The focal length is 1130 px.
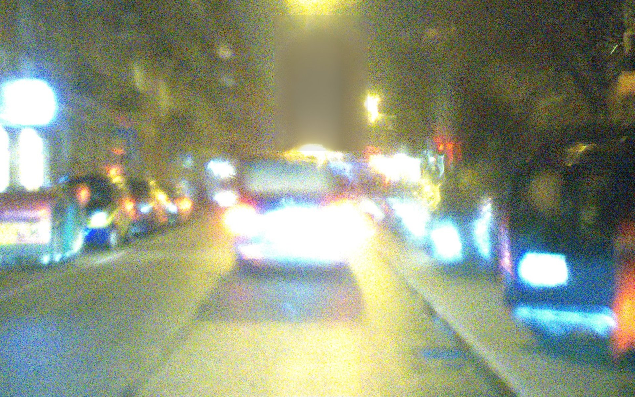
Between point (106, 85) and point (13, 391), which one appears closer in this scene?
point (13, 391)

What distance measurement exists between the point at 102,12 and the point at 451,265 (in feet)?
87.7

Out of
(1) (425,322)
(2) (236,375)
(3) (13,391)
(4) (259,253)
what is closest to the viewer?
(3) (13,391)

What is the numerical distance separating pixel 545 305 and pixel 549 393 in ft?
5.16

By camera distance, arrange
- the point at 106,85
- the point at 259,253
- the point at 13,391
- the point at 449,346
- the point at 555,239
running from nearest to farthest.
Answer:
the point at 13,391 < the point at 555,239 < the point at 449,346 < the point at 259,253 < the point at 106,85

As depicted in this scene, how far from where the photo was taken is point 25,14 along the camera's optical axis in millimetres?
31860

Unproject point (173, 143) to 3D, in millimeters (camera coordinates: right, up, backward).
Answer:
(-7897, 2835, -63009)

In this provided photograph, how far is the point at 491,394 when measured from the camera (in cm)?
842

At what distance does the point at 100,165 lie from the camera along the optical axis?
1649 inches

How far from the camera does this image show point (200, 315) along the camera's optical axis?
13.4m

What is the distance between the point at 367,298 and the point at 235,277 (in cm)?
340

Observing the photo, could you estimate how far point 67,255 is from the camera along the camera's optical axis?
1981cm

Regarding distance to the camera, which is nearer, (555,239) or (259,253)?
(555,239)

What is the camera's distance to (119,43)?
4748 centimetres

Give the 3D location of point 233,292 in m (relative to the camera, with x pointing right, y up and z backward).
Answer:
(-1.13, -1.35, -15.70)

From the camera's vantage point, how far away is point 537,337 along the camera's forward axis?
32.7 ft

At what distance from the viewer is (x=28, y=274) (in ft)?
63.9

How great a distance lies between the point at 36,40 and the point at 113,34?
1192 cm

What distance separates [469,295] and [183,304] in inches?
149

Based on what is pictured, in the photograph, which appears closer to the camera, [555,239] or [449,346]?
[555,239]

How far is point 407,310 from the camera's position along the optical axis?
13925 mm

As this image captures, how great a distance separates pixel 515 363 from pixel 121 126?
37.8 meters

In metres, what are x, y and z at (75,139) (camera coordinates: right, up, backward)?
(-7.95, 1.82, -37.65)
